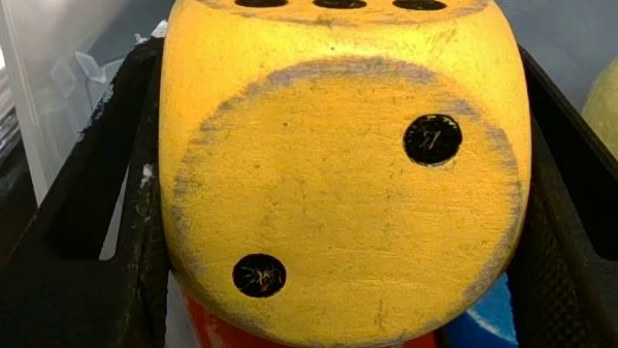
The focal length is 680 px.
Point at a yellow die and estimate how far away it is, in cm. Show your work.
Position in the image: (344, 108)
Opposite edges: (160, 155), (529, 155)
Apparent size = 529 - 160 = 369 px
True size: about 4.9 cm
Distance = focal length * true size / apparent size = 680 * 4.9 / 369 = 9.0 cm
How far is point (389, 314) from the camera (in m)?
0.098
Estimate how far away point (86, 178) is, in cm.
9.9
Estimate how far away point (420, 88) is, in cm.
8.3
